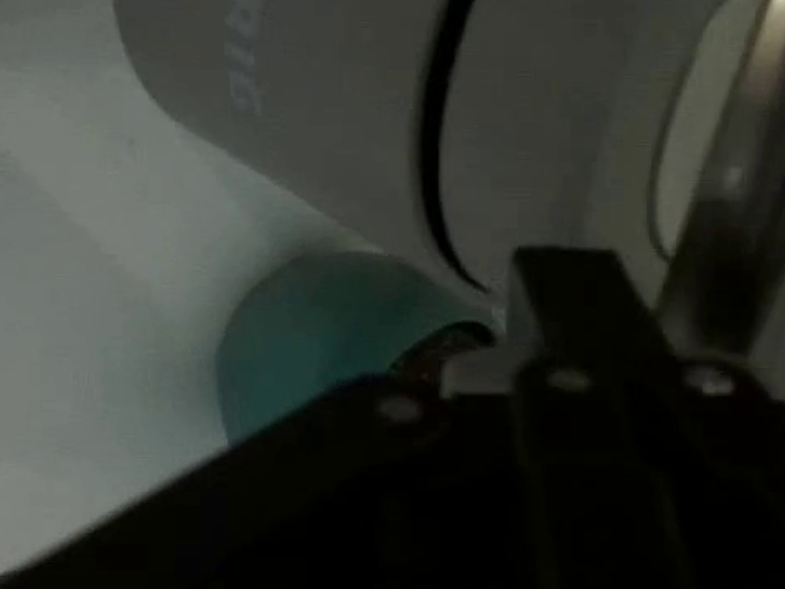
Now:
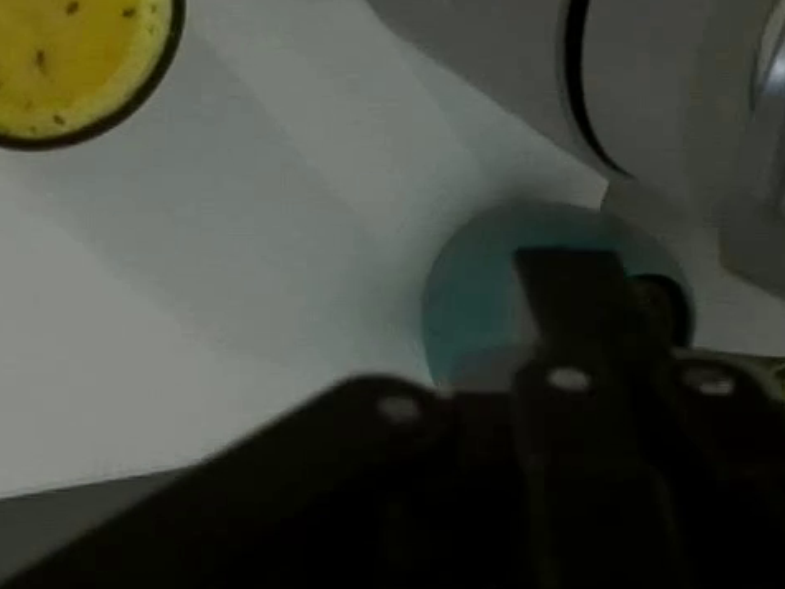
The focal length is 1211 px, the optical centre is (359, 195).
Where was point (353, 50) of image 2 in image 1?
[124, 103]
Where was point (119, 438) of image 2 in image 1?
out of view
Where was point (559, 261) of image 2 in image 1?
on the gripper
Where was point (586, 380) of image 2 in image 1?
on the gripper
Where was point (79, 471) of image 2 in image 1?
out of view
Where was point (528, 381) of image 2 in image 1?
on the gripper
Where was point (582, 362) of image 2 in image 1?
on the gripper
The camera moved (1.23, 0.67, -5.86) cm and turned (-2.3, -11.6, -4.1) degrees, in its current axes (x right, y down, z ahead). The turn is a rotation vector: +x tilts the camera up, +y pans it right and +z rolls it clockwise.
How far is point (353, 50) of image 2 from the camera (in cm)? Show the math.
Match in image 1: (124, 103)
Lens distortion: small
Corrected for the turn = (124, 103) rotated by (2.3, 11.6, 4.1) degrees = (380, 48)
Shift in x = 380 − 353 = 27 px
Pixels from centre = 380 − 359 = 21 px
Depth = (focal length × move right − pixels from centre × move ahead) / shift = (1211 × 1.23 − 21 × (-5.86)) / 27 = (1489.53 − (-123.06)) / 27 = 1612.59 / 27 = 59.7 cm
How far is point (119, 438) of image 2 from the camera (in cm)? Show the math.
Match in image 1: out of view, so can't triangulate
Depth ≈ 63.3 cm
